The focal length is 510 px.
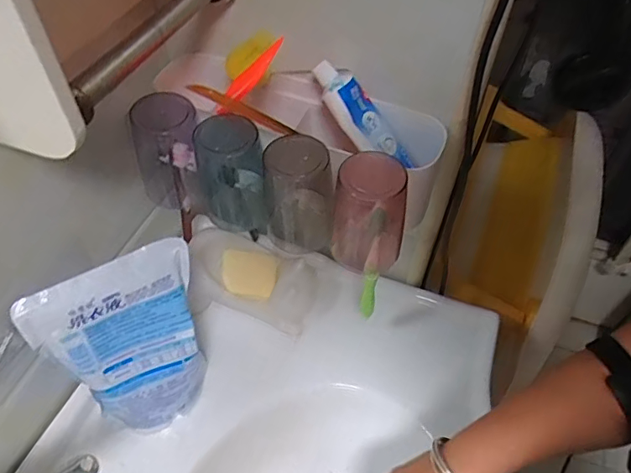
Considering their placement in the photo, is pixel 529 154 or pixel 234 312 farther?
pixel 529 154

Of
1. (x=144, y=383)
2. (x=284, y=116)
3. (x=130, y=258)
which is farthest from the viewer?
(x=284, y=116)

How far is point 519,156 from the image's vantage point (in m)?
0.906

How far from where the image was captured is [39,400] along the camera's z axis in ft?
1.581

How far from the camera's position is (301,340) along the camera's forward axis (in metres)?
0.601

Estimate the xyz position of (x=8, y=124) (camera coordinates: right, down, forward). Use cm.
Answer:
(-18.3, -6.7, 31.6)

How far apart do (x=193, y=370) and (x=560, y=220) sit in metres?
0.638

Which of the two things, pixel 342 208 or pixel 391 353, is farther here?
pixel 391 353

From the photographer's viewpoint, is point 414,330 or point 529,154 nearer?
point 414,330

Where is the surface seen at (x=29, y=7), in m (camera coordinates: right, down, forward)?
(-0.133, -0.107, 0.245)

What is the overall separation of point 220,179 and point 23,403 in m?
0.266

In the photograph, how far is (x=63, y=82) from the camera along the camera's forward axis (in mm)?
278

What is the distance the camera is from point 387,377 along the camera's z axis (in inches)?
23.12

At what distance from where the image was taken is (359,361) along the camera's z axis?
596mm

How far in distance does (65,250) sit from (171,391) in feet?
0.529

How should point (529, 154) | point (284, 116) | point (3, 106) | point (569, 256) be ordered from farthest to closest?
point (529, 154)
point (569, 256)
point (284, 116)
point (3, 106)

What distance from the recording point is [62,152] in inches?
12.51

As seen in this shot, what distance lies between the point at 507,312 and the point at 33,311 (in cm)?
59.9

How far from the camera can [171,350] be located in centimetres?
46.4

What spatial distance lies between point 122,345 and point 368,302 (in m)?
0.245

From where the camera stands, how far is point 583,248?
0.703m

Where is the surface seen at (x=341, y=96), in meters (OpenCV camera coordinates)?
(0.022, -0.118, 0.428)

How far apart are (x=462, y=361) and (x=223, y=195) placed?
1.113 feet
